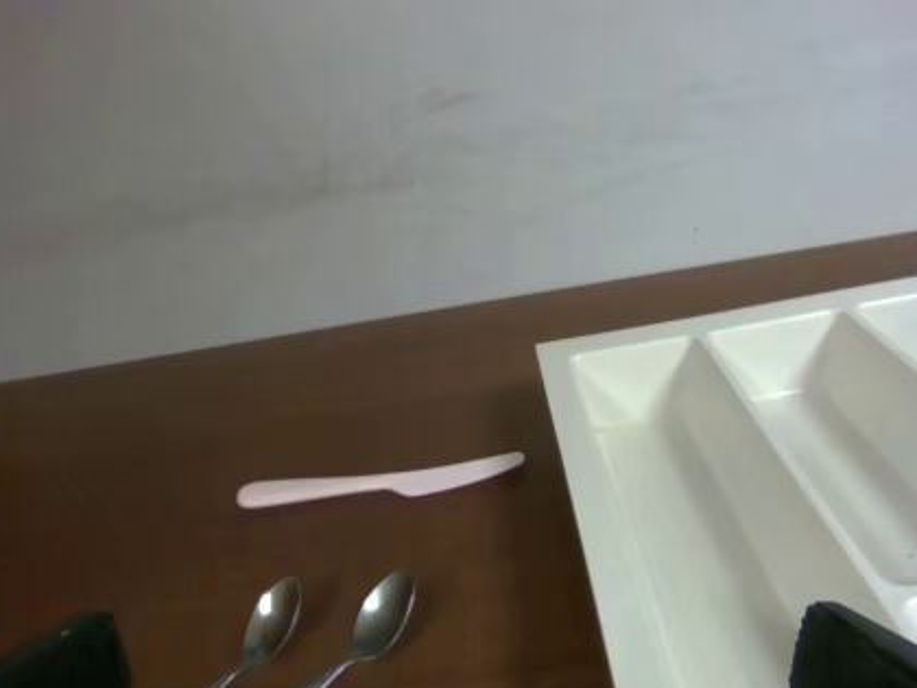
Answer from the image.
Prompt: If the spoon at pixel x=276, y=610 tows the pale plastic knife at pixel x=426, y=481 behind it, which way is the pair heading in the image, right or left?
Response: Left.

Prompt: Sliding the pale plastic knife at pixel x=426, y=481 away from the spoon at pixel x=276, y=610? Push it right or left, as the camera sees it?
Response: Right.

